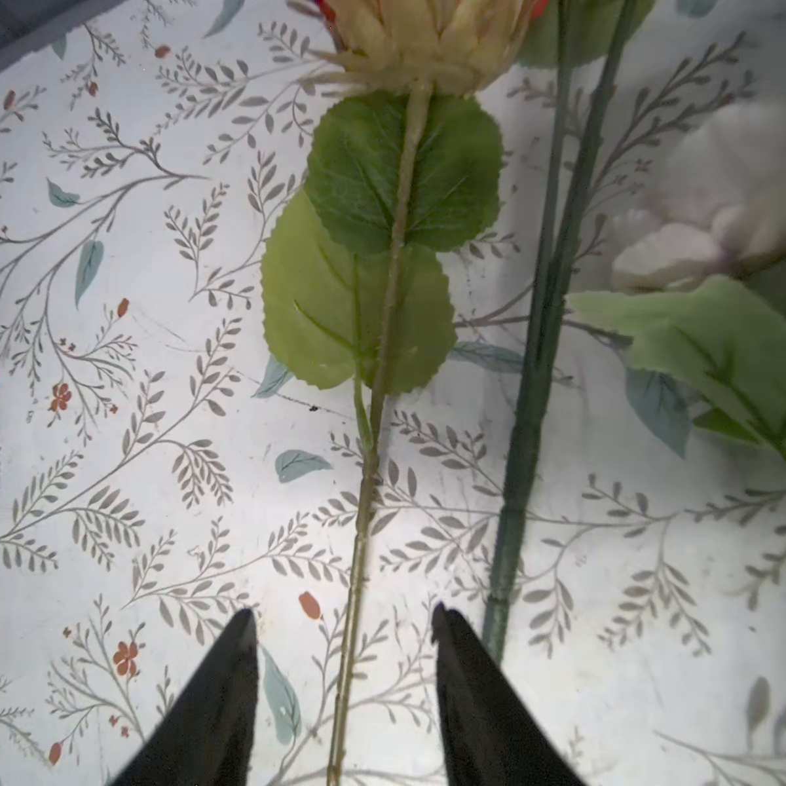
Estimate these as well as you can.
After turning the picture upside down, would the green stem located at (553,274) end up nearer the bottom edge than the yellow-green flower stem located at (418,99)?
no
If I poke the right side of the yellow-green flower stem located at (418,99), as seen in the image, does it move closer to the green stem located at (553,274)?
no
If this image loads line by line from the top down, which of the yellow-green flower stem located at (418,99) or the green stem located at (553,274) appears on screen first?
the yellow-green flower stem
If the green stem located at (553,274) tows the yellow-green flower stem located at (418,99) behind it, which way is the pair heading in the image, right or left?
right
